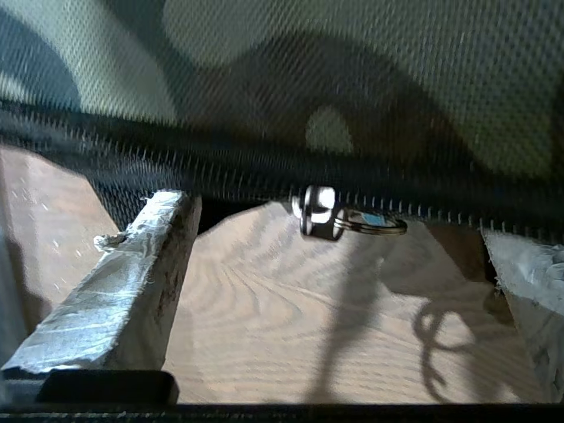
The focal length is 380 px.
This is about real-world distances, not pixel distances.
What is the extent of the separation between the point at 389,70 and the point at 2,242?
1.638 feet

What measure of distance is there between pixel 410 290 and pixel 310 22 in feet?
0.66

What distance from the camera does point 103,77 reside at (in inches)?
3.79

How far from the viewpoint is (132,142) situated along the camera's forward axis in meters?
0.10

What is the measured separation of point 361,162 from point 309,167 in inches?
0.46

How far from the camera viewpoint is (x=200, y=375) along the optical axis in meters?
0.34

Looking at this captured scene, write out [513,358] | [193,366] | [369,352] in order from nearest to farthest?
1. [513,358]
2. [369,352]
3. [193,366]

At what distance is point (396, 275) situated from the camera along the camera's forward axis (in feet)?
0.79

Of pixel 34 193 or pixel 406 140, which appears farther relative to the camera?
pixel 34 193

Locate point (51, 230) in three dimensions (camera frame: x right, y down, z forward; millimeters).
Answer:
(-240, 19, 414)

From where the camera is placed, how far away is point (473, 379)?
0.23 metres

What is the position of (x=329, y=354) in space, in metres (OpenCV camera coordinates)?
(0.035, 0.104, 0.274)

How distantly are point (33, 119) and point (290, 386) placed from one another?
0.26 metres

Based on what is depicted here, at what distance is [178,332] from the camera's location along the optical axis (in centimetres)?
34.6

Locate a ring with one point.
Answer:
(376, 230)

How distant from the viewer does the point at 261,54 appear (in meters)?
0.08

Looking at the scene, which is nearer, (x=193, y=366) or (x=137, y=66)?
(x=137, y=66)

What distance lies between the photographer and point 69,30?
96 millimetres
